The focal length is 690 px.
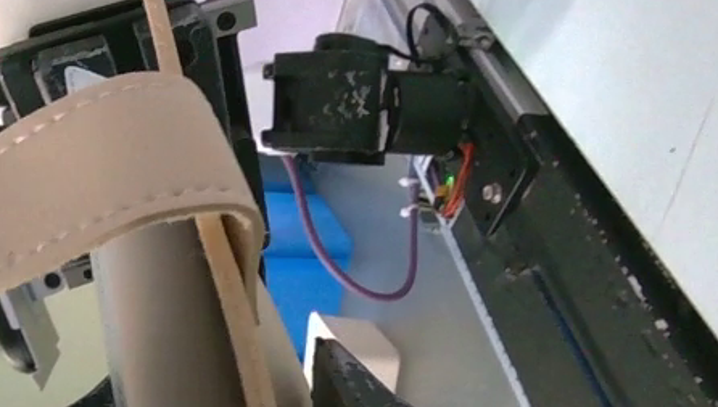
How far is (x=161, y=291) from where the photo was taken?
107 mm

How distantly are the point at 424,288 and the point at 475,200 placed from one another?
11.4cm

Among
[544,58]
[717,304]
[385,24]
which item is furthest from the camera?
[385,24]

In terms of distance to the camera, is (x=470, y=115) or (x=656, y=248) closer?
(x=656, y=248)

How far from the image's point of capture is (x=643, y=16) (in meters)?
0.401

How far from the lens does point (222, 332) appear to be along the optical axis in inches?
4.23

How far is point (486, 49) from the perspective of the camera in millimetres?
546

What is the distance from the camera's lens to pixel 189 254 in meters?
0.109

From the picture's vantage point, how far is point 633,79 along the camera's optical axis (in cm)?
40.5

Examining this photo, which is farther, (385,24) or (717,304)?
(385,24)

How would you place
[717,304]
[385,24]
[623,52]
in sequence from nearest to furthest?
[717,304]
[623,52]
[385,24]

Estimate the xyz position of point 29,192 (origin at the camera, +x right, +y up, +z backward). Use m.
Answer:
(-0.048, 0.002, -0.095)

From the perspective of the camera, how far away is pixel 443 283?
0.577 meters

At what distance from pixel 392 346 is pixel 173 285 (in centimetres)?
55.9

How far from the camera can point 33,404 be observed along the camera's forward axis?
152.5cm

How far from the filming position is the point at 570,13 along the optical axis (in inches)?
17.95

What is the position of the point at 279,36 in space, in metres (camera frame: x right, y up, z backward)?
(-0.098, 0.197, -0.835)

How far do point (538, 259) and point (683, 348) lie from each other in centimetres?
11.8

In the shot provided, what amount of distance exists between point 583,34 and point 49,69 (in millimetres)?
344

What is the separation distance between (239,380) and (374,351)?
0.542m

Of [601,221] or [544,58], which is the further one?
[544,58]

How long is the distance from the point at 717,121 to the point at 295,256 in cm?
45.5

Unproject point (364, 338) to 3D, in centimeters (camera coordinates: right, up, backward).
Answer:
(0.3, -12.7, -65.1)
